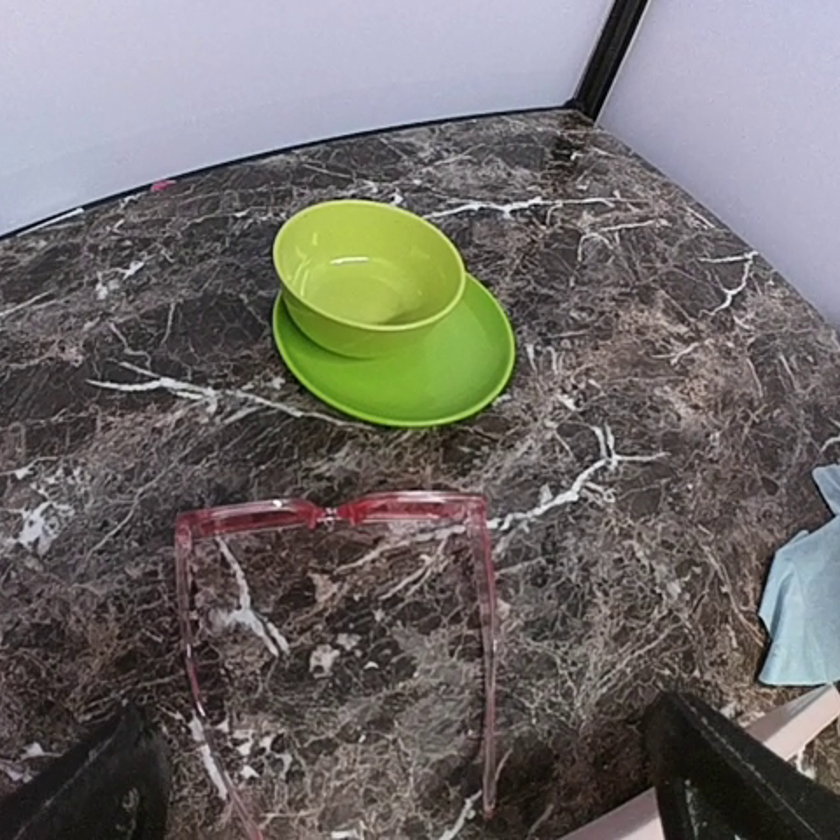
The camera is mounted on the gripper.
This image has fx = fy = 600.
### Exercise: find the lateral displacement from the fingertips to the light blue cloth located at (811, 611). I need it in millimetres. Return JSON. Positive means right.
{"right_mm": 266}

### Exercise: find the lateral displacement from the fingertips to the green bowl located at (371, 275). I need it in millimetres. Return JSON. Count right as positive.
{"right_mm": -22}

### Would moving the gripper 300 mm in its pointing direction leave it still before the light blue cloth located at (811, 611)? Return JSON.
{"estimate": false}

### Find the distance between the green bowl and the camera. I need it in millimetres. Return JSON.
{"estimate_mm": 386}

